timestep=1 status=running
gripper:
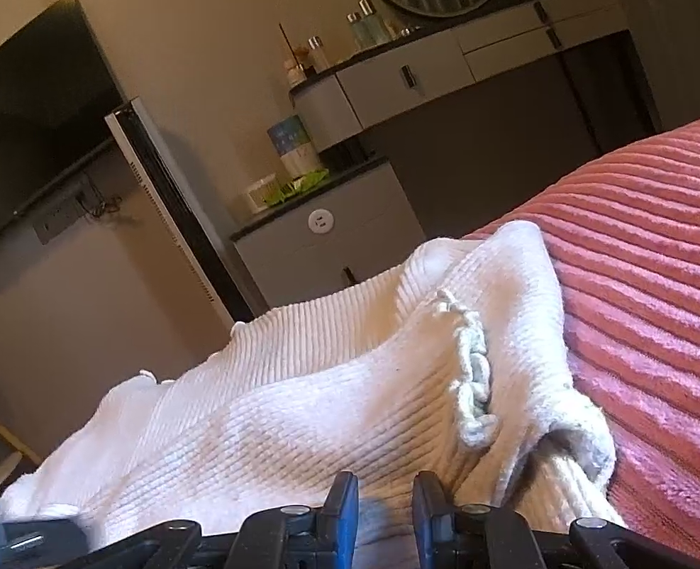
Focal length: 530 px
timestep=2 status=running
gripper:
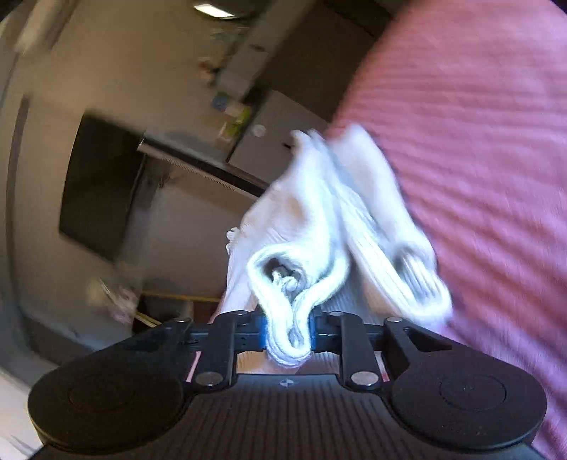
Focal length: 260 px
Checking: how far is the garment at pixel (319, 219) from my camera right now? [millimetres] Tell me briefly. About 156 mm from the camera.
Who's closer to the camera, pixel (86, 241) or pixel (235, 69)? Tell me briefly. Pixel (235, 69) is in front.
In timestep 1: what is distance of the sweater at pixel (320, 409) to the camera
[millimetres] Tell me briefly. Depth: 171 mm.
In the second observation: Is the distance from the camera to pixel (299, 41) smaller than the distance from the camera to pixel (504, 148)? no
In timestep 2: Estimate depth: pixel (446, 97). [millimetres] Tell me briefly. That's 141 mm.
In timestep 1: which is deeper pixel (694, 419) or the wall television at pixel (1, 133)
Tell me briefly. The wall television at pixel (1, 133).
